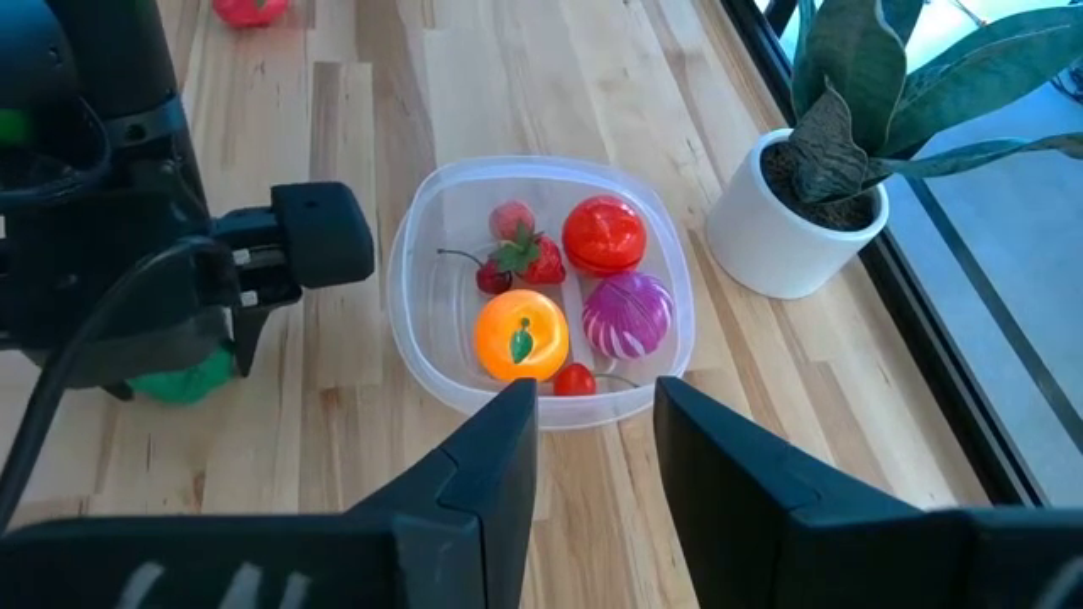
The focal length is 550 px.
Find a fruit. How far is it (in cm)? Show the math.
Pixel: (520, 329)
Opposite edges: (474, 335), (567, 335)
Span in the image = 567 - 474 = 93 px
Physical span: about 5.0 cm
Distance from the camera = focal length * physical span / span in the image = 550 * 5.0 / 93 = 29.6 cm
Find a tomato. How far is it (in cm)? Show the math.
Pixel: (603, 237)
Opposite edges: (562, 235), (645, 235)
Span in the image = 645 - 562 = 83 px
Physical span: about 5.2 cm
Distance from the camera = focal length * physical span / span in the image = 550 * 5.2 / 83 = 34.5 cm
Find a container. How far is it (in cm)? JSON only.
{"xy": [434, 296], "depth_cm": 35.2}
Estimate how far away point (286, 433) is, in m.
0.292
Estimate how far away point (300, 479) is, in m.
0.282
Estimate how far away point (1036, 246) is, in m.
2.070
